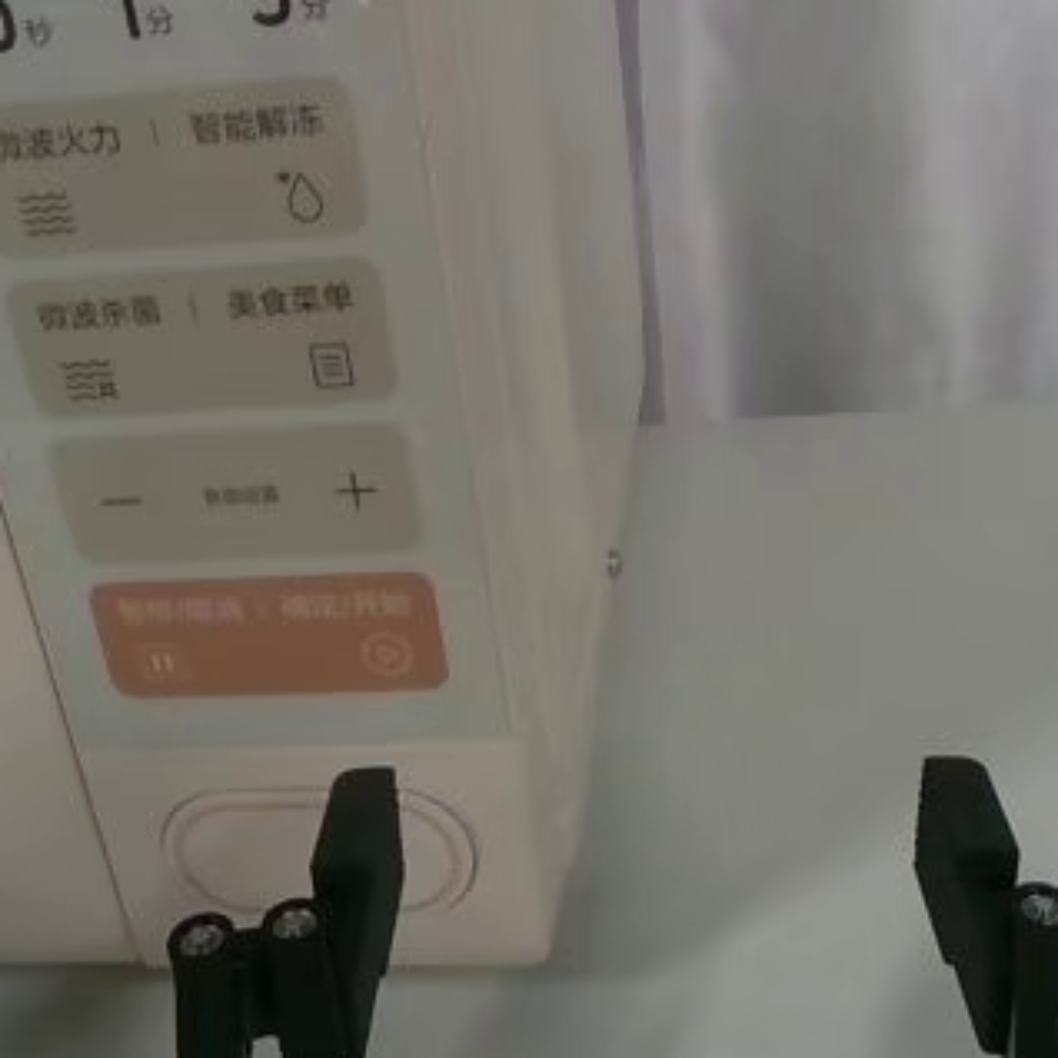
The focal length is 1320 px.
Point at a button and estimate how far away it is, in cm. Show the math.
Position in the image: (314, 490)
Edge pixels: (66, 504), (411, 486)
Size in pixels = √((411 − 66)² + (504 − 486)²) = 345 px
Real size ≈ 5.7 cm
Depth = focal length × real size / size in pixels = 1320 × 5.7 / 345 = 21.8 cm
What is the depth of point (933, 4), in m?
0.50
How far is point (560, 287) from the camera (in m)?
0.28
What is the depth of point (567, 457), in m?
0.29
